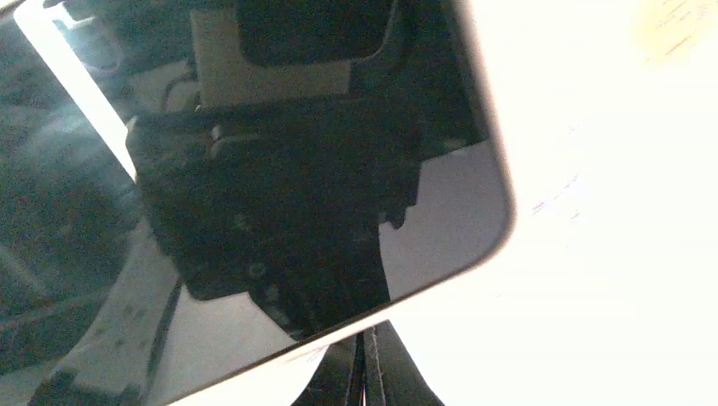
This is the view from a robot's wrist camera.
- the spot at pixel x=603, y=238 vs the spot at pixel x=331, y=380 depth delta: 0.031m.
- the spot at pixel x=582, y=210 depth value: 0.087m.
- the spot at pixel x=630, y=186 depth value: 0.085m.
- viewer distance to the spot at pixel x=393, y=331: 0.079m.
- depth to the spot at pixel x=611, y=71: 0.071m.
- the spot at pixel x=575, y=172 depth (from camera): 0.081m.
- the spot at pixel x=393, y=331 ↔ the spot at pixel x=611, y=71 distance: 0.069m.
